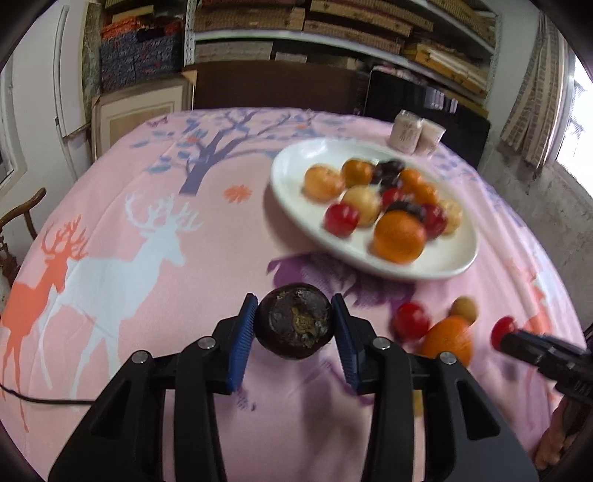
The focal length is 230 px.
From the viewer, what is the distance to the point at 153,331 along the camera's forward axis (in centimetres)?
13.0

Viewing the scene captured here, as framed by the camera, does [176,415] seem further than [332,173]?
No

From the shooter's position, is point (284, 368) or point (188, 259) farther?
point (188, 259)

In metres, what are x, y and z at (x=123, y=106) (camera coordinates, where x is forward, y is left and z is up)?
(0.775, 0.881, 0.719)

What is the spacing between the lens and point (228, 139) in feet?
1.17

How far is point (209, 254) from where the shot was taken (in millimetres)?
187

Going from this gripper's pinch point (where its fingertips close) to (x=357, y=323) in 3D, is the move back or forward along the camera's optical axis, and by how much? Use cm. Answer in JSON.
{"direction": "back", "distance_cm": 3.9}

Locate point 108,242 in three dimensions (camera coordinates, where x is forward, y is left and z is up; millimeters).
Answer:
(169, 180, 2)

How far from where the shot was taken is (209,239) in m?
0.20

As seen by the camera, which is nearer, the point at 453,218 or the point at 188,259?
the point at 188,259

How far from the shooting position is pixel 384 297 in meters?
0.18

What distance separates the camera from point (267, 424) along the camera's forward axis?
0.338 feet

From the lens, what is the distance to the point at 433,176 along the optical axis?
290mm

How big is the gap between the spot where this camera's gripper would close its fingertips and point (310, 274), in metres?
0.06

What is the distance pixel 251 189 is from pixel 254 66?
3.271ft

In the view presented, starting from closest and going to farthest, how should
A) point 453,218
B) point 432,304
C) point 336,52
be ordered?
point 432,304 < point 453,218 < point 336,52

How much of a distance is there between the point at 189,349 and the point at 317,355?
9.2 centimetres

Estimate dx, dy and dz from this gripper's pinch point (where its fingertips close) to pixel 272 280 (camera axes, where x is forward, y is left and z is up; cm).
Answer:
(4.7, 1.6, 0.6)

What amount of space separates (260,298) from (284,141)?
12.11 inches

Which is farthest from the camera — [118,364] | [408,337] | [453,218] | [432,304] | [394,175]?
[394,175]

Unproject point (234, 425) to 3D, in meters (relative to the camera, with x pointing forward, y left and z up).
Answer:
(0.099, 0.035, -0.106)

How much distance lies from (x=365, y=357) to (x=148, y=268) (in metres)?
0.17

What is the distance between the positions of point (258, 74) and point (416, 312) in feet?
3.83

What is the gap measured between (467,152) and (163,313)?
1.71m

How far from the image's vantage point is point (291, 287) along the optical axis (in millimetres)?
117

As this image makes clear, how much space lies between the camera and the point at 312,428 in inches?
4.06

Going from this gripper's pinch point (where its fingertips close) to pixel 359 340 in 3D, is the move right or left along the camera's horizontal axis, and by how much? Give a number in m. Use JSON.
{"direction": "right", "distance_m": 0.026}
